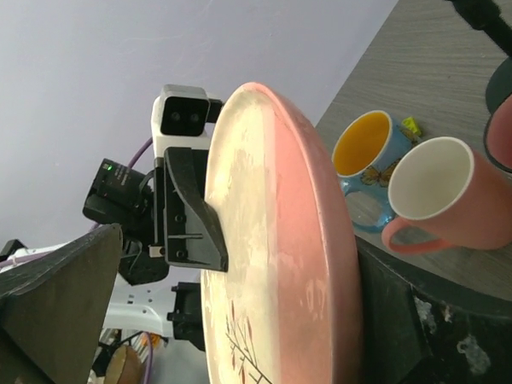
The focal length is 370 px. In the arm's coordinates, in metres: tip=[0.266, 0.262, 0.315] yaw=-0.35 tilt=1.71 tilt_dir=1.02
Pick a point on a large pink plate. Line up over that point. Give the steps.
Large pink plate: at (282, 304)
Where the gripper would land: (277, 263)
Gap right in the image ~ -0.007 m
Gap up in the image ~ -0.013 m
Image right, in the arm's axes = (cos(yaw), sin(yaw)) = (cos(-0.35), sin(-0.35)) = (0.939, -0.343)
Image up, in the arm's axes = (-sin(yaw), cos(yaw)) = (0.343, 0.939)
Move = gap right * image right + gap up * image up = -0.007 * (0.939, -0.343) + (-0.013) * (0.343, 0.939) = (-0.011, -0.010) m
New position = tip + move = (0.266, 0.262) + (-0.011, -0.010) = (0.255, 0.252) m
Distance to move = sqrt((-0.011)**2 + (-0.010)**2) = 0.015 m
Already lined up (within 0.02 m)? 0.015 < 0.02, so yes
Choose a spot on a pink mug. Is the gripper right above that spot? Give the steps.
Pink mug: at (471, 194)
Where the gripper would land: (277, 263)
Gap right in the image ~ 0.057 m
Gap up in the image ~ 0.124 m
Image right, in the arm's axes = (cos(yaw), sin(yaw)) = (cos(-0.35), sin(-0.35)) = (0.939, -0.343)
Image up, in the arm's axes = (-sin(yaw), cos(yaw)) = (0.343, 0.939)
Move = gap right * image right + gap up * image up = 0.057 * (0.939, -0.343) + 0.124 * (0.343, 0.939) = (0.096, 0.097) m
New position = tip + move = (0.266, 0.262) + (0.096, 0.097) = (0.362, 0.359) m
Distance to move = sqrt(0.096**2 + 0.097**2) = 0.136 m
Lined up (within 0.02 m)? 0.136 >= 0.02, so no
